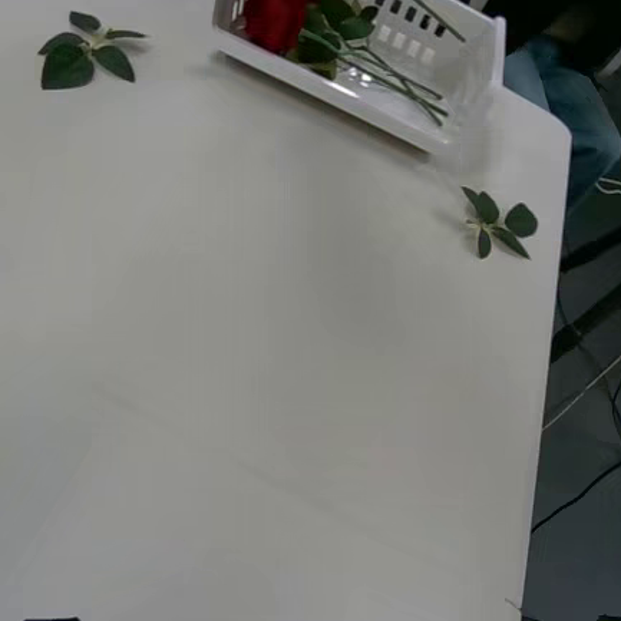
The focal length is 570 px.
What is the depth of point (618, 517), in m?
1.565
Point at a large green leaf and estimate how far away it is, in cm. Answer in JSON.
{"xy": [65, 63], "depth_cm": 58.2}
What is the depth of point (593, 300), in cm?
214.6
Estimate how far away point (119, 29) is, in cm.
66.8
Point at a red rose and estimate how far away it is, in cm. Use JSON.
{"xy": [276, 16], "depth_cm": 70.5}
